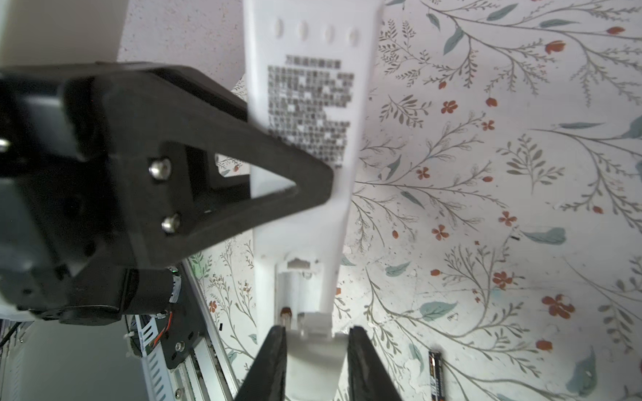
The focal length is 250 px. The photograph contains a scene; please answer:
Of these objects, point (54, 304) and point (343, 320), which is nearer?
point (54, 304)

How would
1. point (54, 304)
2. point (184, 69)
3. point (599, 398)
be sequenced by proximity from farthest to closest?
1. point (599, 398)
2. point (184, 69)
3. point (54, 304)

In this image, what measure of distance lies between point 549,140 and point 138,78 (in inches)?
11.87

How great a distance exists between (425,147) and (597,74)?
15.1 centimetres

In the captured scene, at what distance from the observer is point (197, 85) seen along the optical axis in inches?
4.08

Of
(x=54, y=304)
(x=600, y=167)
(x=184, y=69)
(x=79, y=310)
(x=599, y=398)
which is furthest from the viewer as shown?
(x=79, y=310)

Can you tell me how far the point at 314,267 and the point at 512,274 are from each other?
0.179 meters

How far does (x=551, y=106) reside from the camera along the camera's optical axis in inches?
9.07

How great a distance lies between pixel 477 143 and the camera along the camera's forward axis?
249 millimetres

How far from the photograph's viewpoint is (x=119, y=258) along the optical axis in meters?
0.093

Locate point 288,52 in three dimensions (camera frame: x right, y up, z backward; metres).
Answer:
(-0.011, 0.048, -0.084)

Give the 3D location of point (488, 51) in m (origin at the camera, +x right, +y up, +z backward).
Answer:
(0.188, 0.157, -0.277)

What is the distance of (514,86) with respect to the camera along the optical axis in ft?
0.828

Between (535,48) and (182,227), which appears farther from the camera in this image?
(535,48)

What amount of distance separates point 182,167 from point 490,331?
0.792 ft

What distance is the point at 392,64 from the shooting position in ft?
1.096

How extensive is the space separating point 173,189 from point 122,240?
0.087 feet

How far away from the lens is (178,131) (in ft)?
0.254

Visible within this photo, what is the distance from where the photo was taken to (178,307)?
35.1 cm

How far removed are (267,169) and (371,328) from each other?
203mm

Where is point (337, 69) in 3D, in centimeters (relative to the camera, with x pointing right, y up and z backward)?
(0.6, 4.4, -8.8)

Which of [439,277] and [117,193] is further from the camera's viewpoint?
[439,277]

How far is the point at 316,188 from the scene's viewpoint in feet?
0.332
